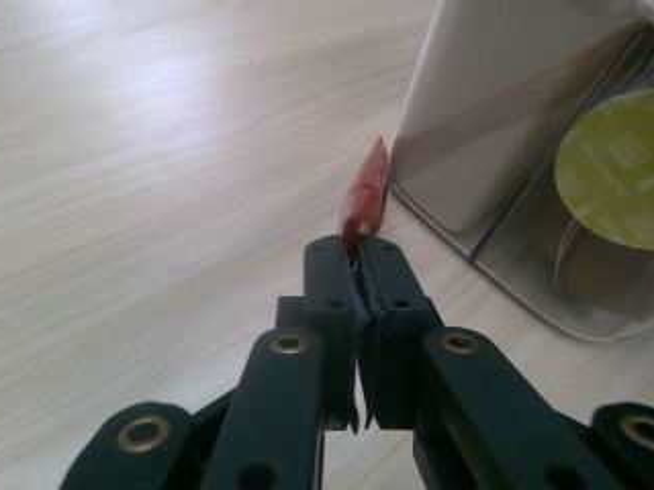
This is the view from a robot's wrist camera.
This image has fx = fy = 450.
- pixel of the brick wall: Not visible
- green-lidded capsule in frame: YES
